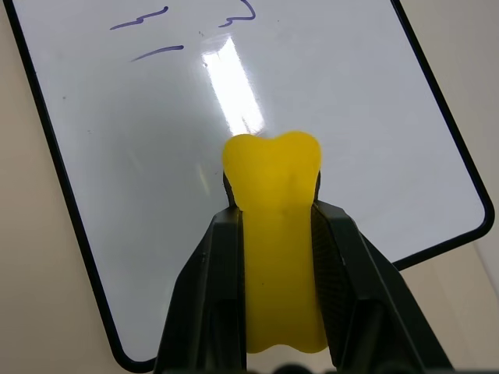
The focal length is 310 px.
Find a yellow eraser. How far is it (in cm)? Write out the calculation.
Pixel: (273, 195)
Edge pixels: (271, 138), (277, 344)
Size in the image = sqrt((277 - 271)^2 + (344 - 138)^2) = 206 px
True size: about 5.9 cm
Distance = focal length * true size / size in the image = 310 * 5.9 / 206 = 8.9 cm
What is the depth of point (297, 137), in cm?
9.9
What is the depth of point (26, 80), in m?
0.18
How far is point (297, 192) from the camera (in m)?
0.09
